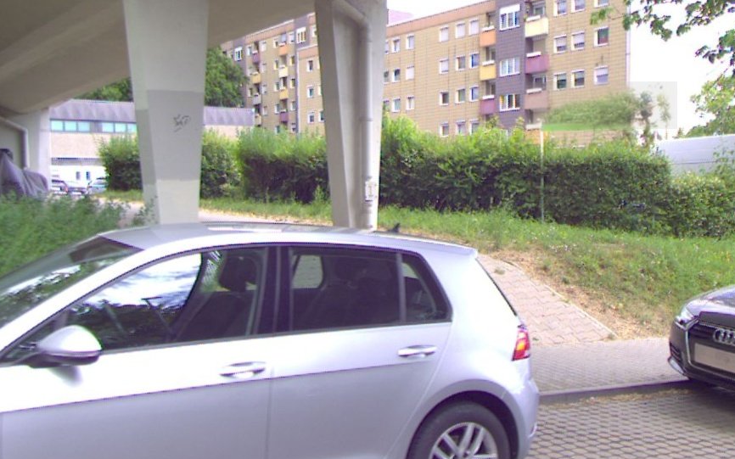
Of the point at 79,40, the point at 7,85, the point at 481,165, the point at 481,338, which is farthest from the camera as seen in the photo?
the point at 7,85

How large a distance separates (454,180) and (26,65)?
12960mm

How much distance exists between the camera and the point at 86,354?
3.27 m

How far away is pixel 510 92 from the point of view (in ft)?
214

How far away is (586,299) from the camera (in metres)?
10.8

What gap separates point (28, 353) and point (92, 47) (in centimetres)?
1702

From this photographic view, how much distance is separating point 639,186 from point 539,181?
173cm

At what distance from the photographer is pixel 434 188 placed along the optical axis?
53.7ft

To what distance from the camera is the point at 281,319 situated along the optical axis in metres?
3.88

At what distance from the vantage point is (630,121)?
14.5 m

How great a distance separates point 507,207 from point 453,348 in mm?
10000

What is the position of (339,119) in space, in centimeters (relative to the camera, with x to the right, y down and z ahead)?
(-40, -159, 1252)

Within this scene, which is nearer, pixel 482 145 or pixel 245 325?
pixel 245 325

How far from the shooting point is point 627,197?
46.9 ft

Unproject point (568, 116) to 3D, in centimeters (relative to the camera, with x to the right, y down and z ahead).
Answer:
(357, -192, 1476)

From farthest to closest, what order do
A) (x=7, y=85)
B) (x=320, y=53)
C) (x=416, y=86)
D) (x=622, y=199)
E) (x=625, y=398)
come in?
(x=416, y=86) → (x=7, y=85) → (x=622, y=199) → (x=320, y=53) → (x=625, y=398)

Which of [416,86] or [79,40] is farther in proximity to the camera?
[416,86]

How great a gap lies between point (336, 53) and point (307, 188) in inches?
323

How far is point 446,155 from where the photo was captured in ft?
52.0

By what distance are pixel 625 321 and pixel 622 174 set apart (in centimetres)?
433

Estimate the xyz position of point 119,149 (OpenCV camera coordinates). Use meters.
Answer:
(-8.28, -2.55, 28.20)

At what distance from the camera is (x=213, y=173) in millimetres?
24565

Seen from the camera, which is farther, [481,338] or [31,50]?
[31,50]
